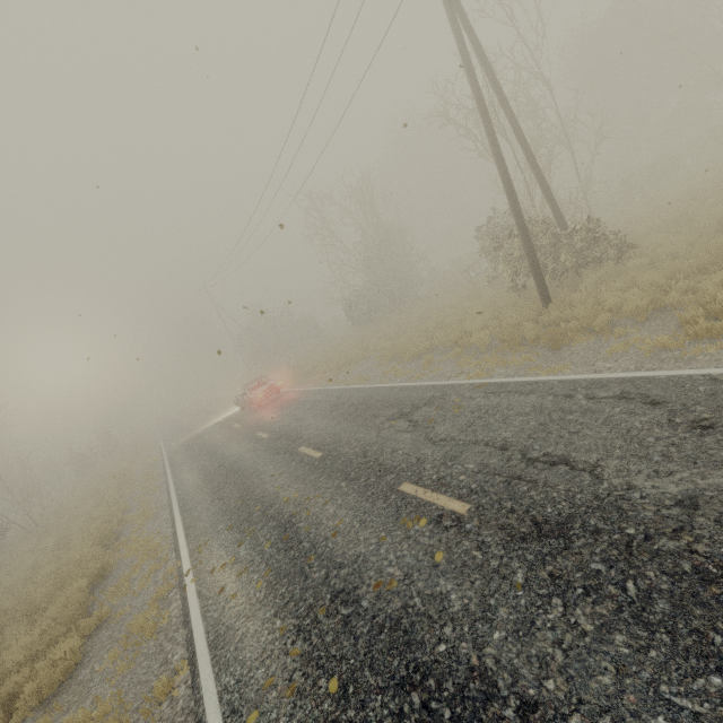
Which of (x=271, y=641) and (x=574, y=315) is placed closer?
(x=271, y=641)

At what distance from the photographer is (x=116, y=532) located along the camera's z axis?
13.1 metres

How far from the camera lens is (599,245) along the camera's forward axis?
11.9 meters

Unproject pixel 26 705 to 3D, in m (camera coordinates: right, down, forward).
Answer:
(-5.67, 5.82, 6.12)

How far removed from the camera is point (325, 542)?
5.79 m

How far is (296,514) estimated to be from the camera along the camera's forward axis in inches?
279

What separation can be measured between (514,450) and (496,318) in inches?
360

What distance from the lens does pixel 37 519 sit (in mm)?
22516

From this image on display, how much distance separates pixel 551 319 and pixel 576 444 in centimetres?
603

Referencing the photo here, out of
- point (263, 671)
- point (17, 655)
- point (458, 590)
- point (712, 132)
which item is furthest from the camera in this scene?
point (712, 132)

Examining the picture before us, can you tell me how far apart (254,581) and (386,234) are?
2464 cm

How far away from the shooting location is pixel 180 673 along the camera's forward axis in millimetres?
5090

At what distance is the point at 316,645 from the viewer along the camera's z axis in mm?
4172

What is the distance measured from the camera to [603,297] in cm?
961

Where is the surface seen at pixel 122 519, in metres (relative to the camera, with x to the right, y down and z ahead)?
(-9.16, 6.04, 13.86)

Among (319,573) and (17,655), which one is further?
(17,655)

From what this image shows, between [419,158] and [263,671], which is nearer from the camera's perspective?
[263,671]

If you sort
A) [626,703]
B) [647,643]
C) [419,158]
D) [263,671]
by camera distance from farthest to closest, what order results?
[419,158], [263,671], [647,643], [626,703]

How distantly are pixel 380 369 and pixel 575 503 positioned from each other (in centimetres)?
1139

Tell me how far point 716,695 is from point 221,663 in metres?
5.09

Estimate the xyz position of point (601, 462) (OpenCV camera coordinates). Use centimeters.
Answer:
(296, 125, 445)
